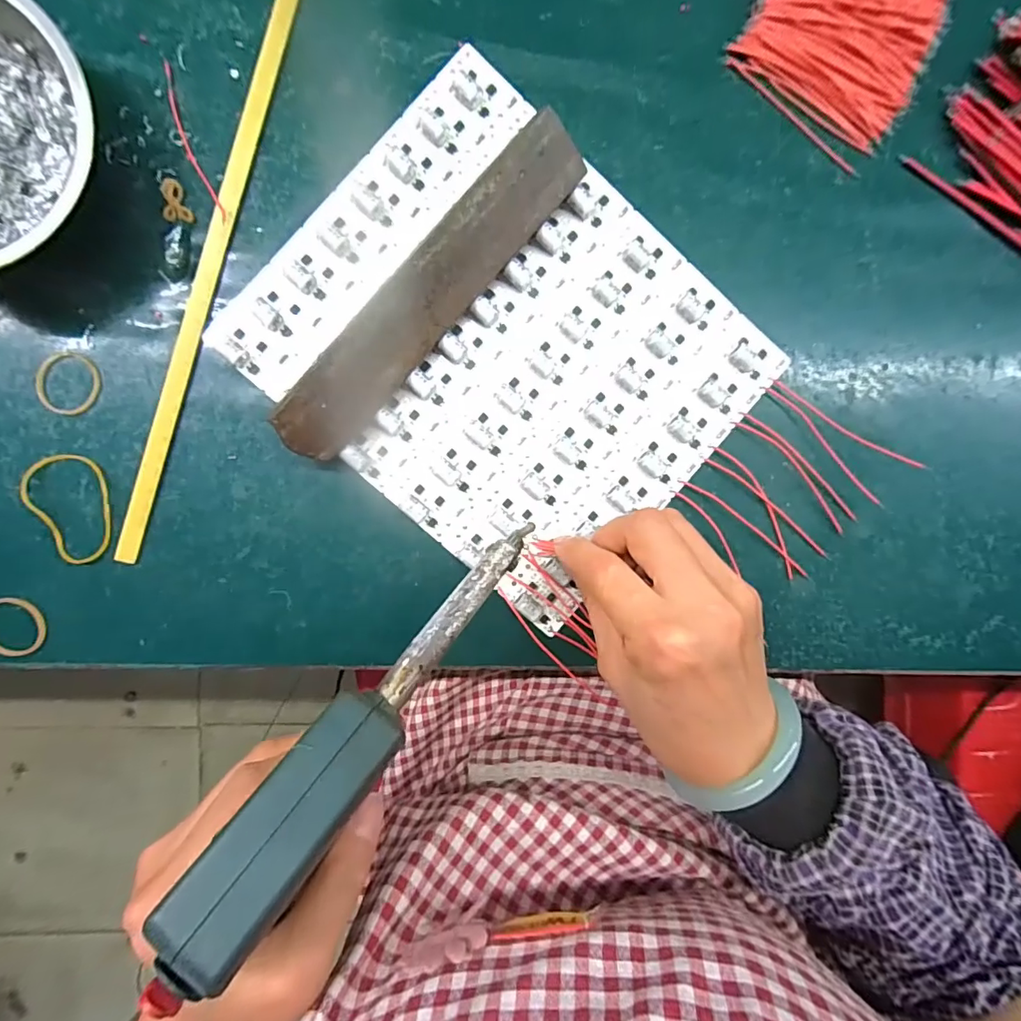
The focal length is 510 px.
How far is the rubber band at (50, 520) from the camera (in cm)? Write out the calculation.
Endpoints: (69, 453), (69, 565)
Real span ≈ 5.6 cm
Span in pixels = 565 − 453 = 112 px
Distance from the camera = focal length × real span ÷ span in pixels = 510 × 5.6 ÷ 112 = 25.5 cm
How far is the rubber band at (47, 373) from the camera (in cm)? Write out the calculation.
Endpoints: (34, 383), (102, 383)
Real span ≈ 3.4 cm
Span in pixels = 102 − 34 = 68 px
Distance from the camera = focal length × real span ÷ span in pixels = 510 × 3.4 ÷ 68 = 25.5 cm
